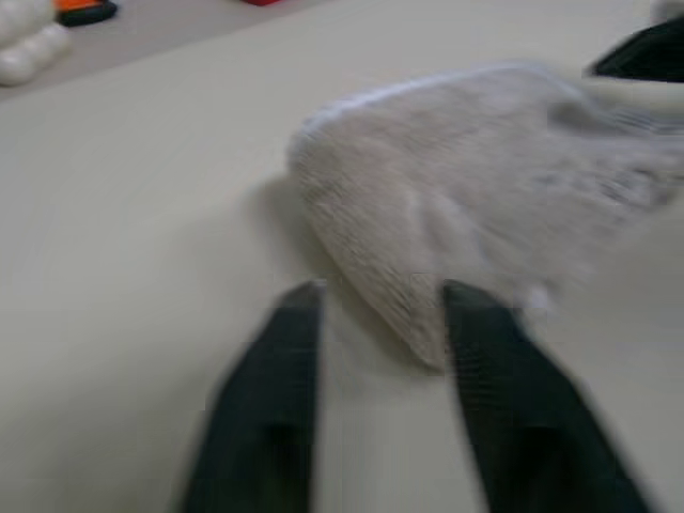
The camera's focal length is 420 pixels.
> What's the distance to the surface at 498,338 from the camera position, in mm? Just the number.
77
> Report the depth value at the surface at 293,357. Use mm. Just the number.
73
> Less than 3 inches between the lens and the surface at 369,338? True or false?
False
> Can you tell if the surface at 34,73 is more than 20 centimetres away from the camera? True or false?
True
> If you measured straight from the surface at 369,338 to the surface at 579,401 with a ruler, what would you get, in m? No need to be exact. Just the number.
0.06
